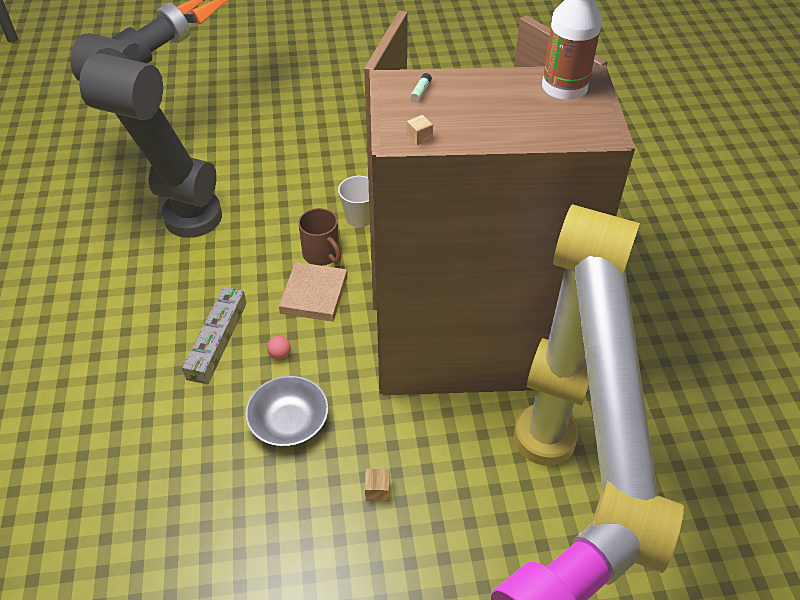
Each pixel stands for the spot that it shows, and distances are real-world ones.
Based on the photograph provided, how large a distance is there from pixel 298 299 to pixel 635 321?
636 mm

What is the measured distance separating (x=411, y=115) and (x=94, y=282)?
0.83 m

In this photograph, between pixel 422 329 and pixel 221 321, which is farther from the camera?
pixel 221 321

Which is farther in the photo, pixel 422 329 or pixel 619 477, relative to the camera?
pixel 422 329

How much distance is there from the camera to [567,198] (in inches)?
42.91

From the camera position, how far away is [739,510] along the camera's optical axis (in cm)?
129.3

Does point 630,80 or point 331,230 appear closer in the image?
point 331,230

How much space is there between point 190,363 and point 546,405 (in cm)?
61.7

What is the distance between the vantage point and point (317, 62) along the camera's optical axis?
6.837 feet

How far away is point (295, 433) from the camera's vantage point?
4.518 ft

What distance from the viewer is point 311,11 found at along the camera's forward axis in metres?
2.24

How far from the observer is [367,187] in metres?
1.69

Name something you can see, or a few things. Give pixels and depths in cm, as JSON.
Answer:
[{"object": "box", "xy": [214, 336], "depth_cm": 146.6}, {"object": "cube", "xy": [419, 129], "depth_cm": 102.0}]

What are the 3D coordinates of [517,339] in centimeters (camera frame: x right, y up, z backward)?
(19.0, -6.4, -132.3)

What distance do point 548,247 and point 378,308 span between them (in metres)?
0.28

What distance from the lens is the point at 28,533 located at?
4.153 feet

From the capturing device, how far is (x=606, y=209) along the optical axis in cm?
110.8

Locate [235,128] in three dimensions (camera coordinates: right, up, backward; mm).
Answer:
(-384, 401, -1911)
